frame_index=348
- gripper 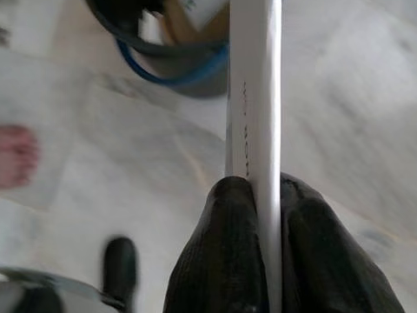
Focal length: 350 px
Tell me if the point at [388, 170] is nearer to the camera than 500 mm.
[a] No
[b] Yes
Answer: [a] No
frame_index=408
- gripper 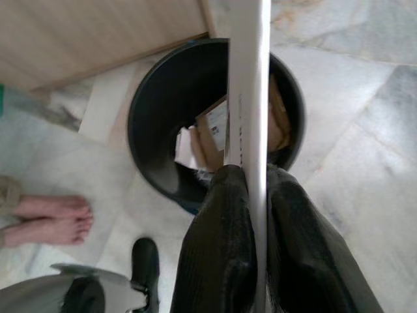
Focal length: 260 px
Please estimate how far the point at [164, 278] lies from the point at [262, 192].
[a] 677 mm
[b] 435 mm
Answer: [a] 677 mm
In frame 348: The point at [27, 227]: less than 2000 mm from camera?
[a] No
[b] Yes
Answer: [b] Yes
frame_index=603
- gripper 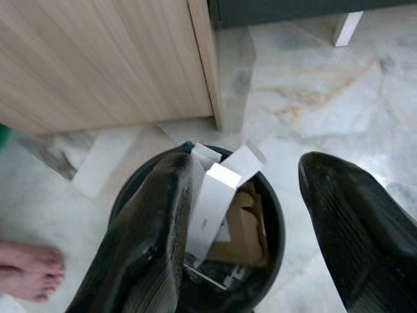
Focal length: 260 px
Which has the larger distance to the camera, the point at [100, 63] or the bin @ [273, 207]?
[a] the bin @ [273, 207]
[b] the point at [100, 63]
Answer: [b] the point at [100, 63]
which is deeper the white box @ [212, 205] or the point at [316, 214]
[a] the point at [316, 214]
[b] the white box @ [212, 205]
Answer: [b] the white box @ [212, 205]
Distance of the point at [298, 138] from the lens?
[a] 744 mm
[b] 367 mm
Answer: [a] 744 mm
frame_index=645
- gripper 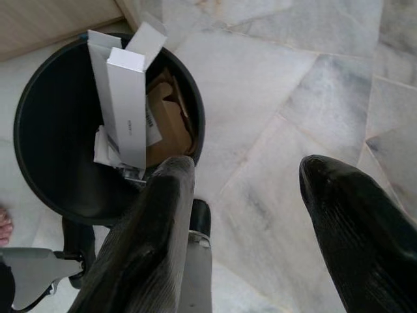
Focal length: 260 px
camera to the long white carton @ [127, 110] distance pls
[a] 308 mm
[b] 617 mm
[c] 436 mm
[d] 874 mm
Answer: [c] 436 mm
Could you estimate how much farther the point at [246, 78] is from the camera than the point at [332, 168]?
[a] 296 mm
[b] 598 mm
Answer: [b] 598 mm
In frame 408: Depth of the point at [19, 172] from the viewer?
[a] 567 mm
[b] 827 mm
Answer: [b] 827 mm
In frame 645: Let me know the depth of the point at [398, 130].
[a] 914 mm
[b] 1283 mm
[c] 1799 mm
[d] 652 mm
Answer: [d] 652 mm
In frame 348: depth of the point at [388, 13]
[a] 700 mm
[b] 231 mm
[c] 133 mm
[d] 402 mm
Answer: [a] 700 mm
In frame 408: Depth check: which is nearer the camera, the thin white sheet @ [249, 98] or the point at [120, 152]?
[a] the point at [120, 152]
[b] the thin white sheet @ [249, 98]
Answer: [b] the thin white sheet @ [249, 98]
